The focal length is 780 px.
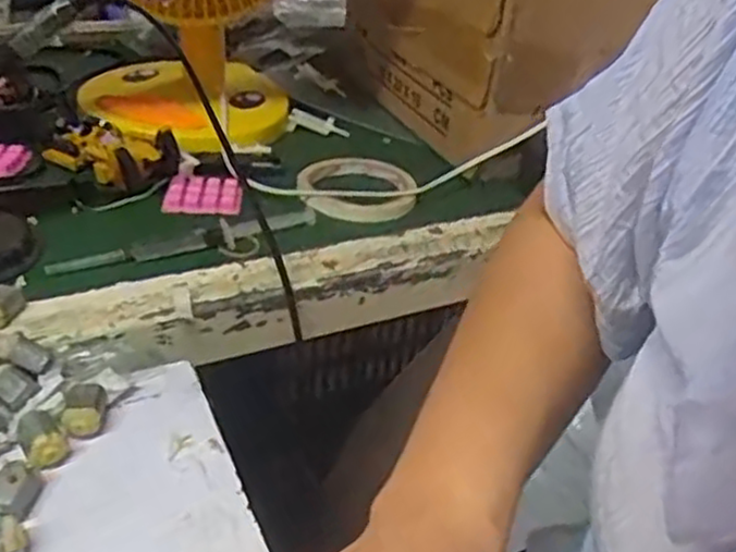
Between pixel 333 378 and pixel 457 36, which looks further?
pixel 333 378

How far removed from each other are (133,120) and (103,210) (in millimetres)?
111

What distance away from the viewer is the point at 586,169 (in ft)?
1.14

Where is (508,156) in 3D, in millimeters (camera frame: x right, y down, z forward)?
(125, -106, 688)

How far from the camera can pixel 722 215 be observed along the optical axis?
0.25 meters

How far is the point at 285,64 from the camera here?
84.1 centimetres

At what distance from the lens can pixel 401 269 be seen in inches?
22.05

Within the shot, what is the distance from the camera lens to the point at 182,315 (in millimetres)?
493

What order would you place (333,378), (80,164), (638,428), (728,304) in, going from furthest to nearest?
1. (333,378)
2. (80,164)
3. (638,428)
4. (728,304)

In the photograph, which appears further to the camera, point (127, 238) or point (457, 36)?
point (457, 36)

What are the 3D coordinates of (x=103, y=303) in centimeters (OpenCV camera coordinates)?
(-16.5, 1.7, 49.5)

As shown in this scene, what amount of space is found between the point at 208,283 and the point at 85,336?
0.09m

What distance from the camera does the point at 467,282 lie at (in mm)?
590

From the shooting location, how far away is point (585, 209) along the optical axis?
1.125ft

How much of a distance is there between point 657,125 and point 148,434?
29.9 centimetres

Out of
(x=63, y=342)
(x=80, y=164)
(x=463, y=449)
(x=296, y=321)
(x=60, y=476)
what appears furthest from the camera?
(x=80, y=164)

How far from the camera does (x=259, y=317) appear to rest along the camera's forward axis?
520 millimetres

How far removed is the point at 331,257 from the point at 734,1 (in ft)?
1.18

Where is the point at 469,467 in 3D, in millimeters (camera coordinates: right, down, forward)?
(39, 74, 302)

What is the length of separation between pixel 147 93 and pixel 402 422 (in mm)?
446

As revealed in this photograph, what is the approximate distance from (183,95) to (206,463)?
44.3 centimetres

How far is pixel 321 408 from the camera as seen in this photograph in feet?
3.55

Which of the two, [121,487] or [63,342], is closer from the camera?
[121,487]
